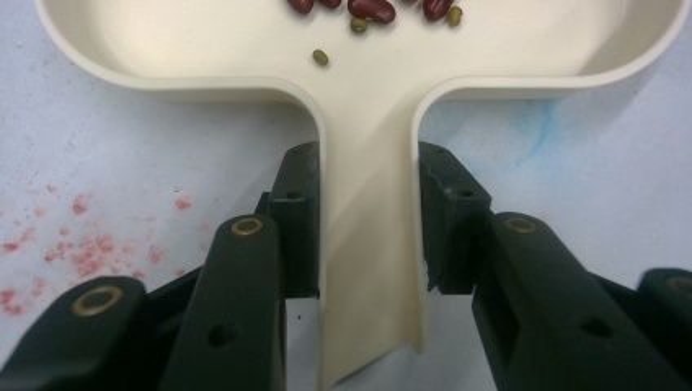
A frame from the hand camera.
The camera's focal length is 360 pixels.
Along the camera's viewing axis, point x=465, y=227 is 7 cm out.
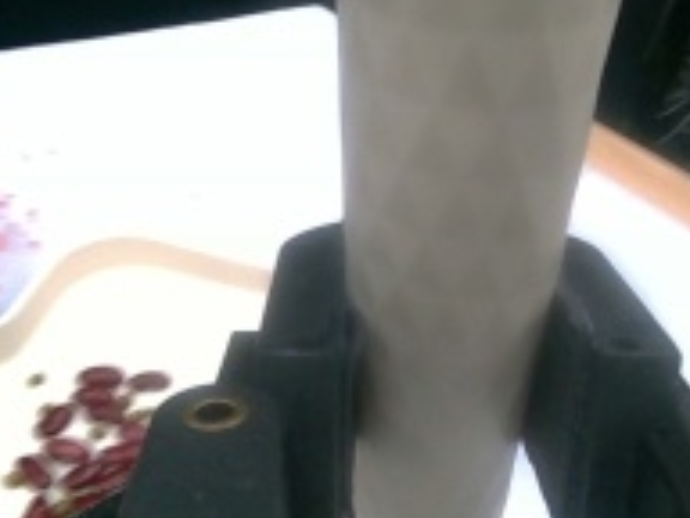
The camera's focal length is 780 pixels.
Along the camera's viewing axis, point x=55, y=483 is 25 cm out.
